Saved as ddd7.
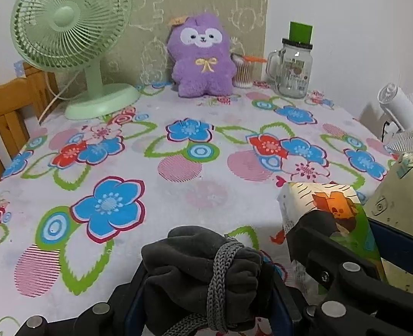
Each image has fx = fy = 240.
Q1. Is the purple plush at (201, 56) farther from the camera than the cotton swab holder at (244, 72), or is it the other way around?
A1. the cotton swab holder

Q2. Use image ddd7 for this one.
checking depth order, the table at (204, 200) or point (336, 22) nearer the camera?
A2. the table at (204, 200)

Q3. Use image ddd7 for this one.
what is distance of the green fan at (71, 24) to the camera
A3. around 0.272 metres

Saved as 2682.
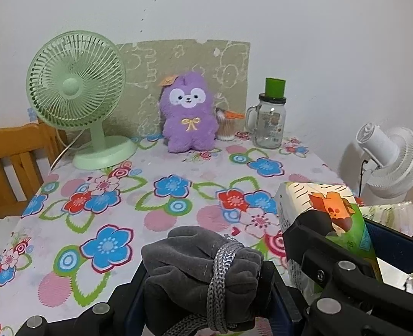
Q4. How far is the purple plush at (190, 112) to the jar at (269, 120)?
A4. around 0.198 metres

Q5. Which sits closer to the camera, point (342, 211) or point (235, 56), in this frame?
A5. point (342, 211)

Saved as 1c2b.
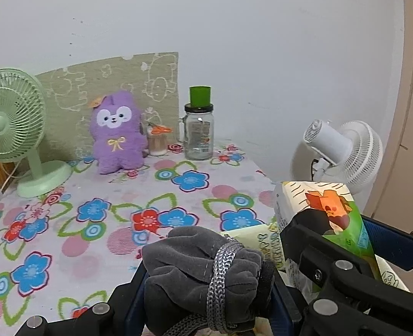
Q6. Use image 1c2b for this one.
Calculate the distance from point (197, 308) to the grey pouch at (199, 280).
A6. around 0.012 metres

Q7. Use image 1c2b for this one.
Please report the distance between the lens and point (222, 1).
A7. around 0.567 metres

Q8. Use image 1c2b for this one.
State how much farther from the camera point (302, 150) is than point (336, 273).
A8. around 0.813 metres

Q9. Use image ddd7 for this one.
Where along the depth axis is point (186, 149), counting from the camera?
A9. around 0.318 metres

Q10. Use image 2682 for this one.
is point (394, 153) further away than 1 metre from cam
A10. no

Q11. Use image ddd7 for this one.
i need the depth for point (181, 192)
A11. around 0.248 metres

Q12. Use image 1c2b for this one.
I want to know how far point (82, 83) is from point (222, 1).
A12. around 0.457 metres

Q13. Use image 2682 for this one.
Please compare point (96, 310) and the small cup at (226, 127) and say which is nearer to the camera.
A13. point (96, 310)

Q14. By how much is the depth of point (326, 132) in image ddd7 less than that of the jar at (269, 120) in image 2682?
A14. 0.197 metres

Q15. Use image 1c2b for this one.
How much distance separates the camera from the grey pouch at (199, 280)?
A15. around 0.086 metres

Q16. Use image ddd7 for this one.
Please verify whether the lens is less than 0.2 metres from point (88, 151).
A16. no

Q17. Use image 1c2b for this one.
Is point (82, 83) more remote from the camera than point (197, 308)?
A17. yes

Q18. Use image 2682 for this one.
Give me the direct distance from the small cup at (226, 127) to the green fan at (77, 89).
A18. around 0.394 metres

